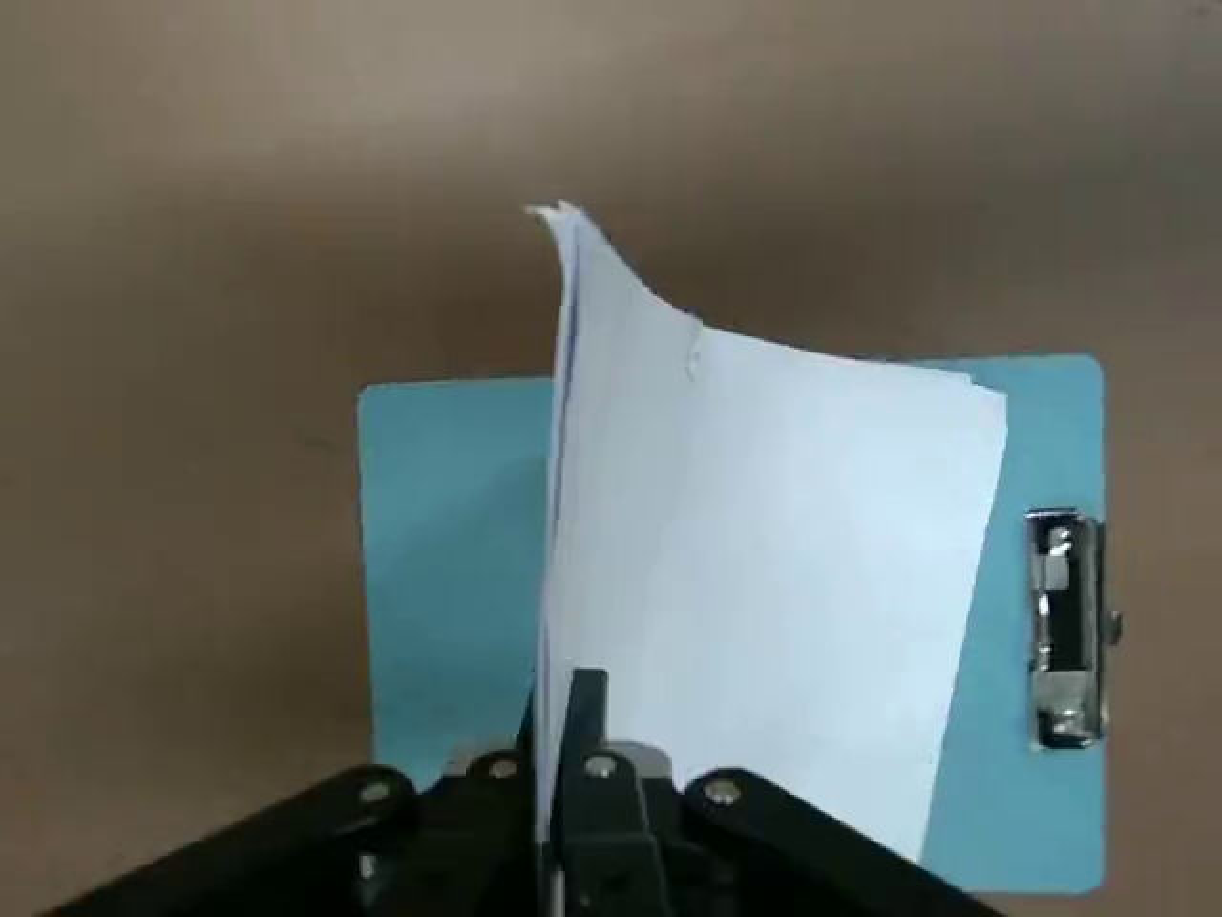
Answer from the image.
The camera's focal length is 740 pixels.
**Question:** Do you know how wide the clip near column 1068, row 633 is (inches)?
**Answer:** 1.3

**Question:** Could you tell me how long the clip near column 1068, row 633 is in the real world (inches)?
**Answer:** 3.8

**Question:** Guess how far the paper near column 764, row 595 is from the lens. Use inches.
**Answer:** 11.1

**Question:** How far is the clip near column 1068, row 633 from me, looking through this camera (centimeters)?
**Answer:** 29.4

